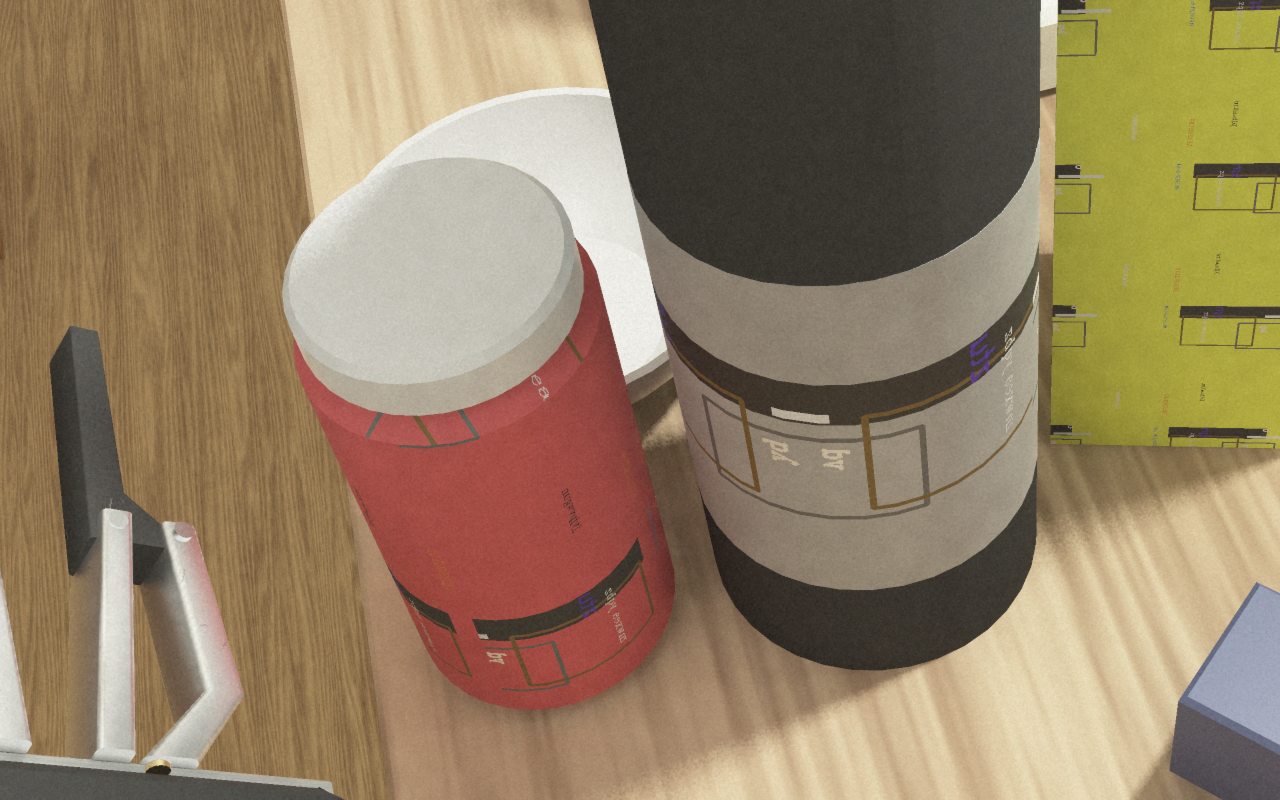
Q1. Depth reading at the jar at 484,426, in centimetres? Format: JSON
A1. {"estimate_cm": 42.4}

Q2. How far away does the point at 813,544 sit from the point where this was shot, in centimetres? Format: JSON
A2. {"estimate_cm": 47.3}

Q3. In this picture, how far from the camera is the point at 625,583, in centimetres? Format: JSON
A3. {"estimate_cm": 49.4}

